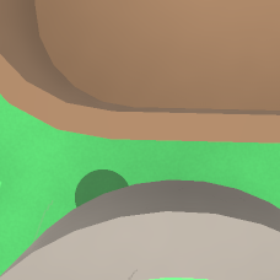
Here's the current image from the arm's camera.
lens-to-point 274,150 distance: 16.9 centimeters
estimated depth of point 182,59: 16.6 centimeters
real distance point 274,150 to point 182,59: 3.3 centimeters
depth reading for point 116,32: 16.6 centimeters
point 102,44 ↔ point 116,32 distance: 0.5 centimeters
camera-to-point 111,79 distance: 16.7 centimeters
